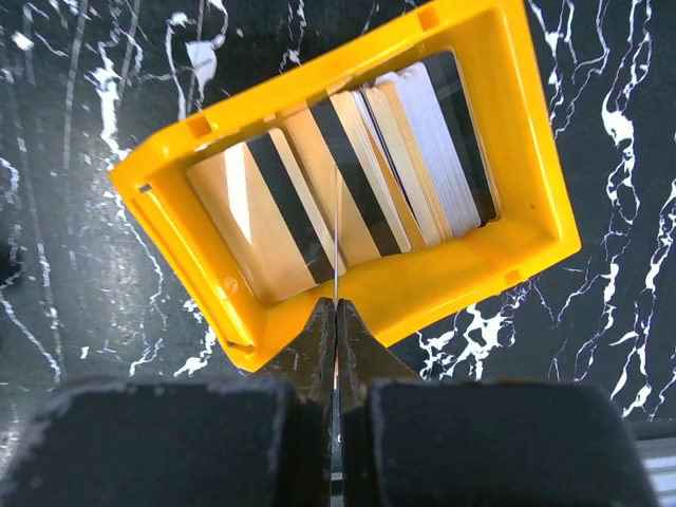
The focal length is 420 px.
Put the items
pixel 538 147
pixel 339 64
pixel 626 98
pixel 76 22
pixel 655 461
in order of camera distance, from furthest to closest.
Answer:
pixel 655 461
pixel 626 98
pixel 76 22
pixel 538 147
pixel 339 64

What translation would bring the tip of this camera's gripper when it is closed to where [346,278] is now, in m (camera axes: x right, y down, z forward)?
(0.004, -0.008, 0.085)

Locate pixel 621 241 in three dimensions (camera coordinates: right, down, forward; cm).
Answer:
(19.2, -1.1, 28.2)

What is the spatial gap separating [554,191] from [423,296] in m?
0.07

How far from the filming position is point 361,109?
0.618 ft

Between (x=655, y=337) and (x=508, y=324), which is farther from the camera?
(x=655, y=337)

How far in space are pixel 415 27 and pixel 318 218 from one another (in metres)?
0.10

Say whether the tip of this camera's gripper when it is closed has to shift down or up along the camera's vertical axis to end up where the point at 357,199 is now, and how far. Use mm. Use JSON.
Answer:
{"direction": "up", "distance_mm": 49}

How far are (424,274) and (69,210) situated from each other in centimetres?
18.9

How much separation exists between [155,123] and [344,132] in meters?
0.10

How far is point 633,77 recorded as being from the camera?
24.4 centimetres

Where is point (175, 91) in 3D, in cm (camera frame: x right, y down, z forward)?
(-8.4, -8.4, 20.7)

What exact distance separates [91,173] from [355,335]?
183 millimetres

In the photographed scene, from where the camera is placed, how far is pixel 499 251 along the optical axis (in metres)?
0.20

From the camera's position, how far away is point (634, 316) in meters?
0.31

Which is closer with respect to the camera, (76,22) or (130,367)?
(76,22)

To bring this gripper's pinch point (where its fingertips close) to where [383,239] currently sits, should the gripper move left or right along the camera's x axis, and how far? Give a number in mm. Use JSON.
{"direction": "right", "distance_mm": 24}

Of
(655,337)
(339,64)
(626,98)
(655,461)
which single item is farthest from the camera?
(655,461)

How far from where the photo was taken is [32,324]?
0.23m

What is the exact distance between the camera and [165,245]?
0.653 feet

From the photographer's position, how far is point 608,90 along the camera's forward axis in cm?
24.4

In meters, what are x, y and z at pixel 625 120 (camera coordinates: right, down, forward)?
(0.175, -0.085, 0.252)

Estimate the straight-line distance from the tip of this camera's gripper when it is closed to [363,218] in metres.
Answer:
0.08

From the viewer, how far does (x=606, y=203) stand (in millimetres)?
270

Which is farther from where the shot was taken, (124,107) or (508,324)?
(508,324)

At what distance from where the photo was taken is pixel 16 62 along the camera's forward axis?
0.19 m
